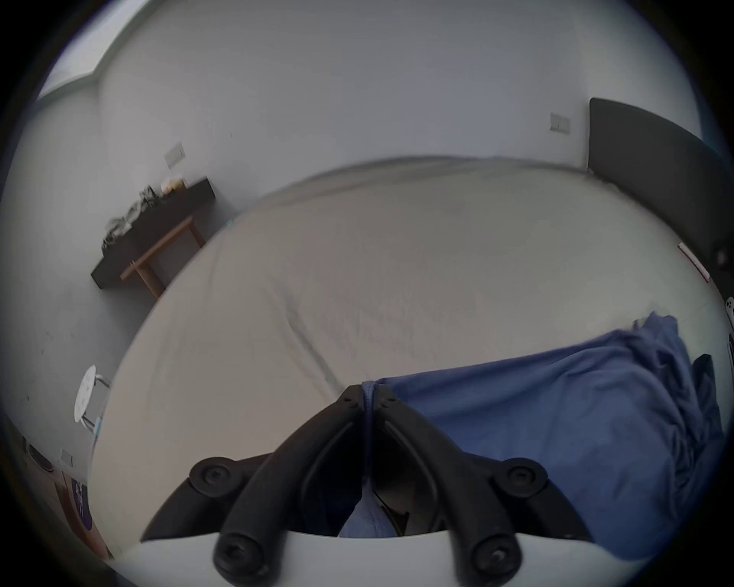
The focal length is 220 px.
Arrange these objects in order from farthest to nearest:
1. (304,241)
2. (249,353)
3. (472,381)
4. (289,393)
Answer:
(304,241) → (249,353) → (289,393) → (472,381)

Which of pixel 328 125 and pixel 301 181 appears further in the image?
pixel 301 181

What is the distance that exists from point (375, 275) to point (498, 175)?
66.5 cm

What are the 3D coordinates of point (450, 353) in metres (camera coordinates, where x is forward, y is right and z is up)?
(0.204, 0.084, -0.060)

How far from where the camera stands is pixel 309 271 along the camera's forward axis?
0.359 meters

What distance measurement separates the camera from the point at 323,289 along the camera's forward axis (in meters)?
0.316

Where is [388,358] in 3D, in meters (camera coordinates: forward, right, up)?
(0.215, 0.022, -0.065)

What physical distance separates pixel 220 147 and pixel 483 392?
1.396m

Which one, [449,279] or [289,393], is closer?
[289,393]

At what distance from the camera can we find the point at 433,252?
0.331m

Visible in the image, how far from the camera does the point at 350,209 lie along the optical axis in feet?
1.752

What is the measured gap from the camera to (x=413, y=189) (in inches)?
22.49

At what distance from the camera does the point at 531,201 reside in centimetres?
42.4

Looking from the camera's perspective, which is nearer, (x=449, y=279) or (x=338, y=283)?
(x=449, y=279)

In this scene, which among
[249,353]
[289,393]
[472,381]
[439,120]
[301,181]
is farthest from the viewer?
[301,181]

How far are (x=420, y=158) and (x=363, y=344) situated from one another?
0.958 m

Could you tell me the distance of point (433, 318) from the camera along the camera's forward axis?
0.239 m

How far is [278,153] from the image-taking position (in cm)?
87.1

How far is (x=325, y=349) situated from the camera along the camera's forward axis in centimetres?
23.8

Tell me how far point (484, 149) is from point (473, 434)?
1193 millimetres

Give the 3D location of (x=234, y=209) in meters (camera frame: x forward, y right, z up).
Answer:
(1.072, -0.788, 0.502)

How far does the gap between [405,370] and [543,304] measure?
195 mm

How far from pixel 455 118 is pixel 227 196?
4.192 ft
